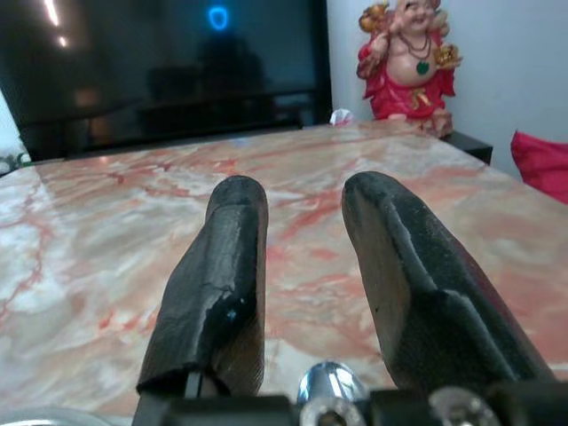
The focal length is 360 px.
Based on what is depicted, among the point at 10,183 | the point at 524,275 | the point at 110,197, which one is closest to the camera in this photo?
the point at 524,275

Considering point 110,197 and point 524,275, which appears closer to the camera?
point 524,275

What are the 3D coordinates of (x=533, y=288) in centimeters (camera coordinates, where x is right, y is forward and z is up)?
(19.6, 27.3, -6.3)

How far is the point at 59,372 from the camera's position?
0.26m

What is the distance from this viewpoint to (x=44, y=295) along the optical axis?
34.3cm

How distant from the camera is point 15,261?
41.7 centimetres

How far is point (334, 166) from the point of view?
588mm

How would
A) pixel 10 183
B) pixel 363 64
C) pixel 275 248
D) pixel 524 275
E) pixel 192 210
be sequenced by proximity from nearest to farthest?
pixel 524 275 → pixel 275 248 → pixel 192 210 → pixel 10 183 → pixel 363 64

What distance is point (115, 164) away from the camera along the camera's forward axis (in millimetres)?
780

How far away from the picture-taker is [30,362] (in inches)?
10.53

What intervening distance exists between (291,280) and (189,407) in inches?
10.58

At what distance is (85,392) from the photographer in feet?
0.77

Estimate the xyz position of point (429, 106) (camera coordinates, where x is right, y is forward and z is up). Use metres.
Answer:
(0.504, 1.207, 0.349)

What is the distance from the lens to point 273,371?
0.23m

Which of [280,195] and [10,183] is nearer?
[280,195]

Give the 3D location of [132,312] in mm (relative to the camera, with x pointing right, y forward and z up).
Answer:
(-129, 305, -91)

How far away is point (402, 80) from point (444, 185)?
32.73 inches

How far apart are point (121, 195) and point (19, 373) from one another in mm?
363

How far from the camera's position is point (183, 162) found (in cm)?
71.7

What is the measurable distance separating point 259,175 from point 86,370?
1.284 ft

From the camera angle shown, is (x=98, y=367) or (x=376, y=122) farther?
(x=376, y=122)

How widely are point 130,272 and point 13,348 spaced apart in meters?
0.11

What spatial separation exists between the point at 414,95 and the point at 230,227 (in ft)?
4.20
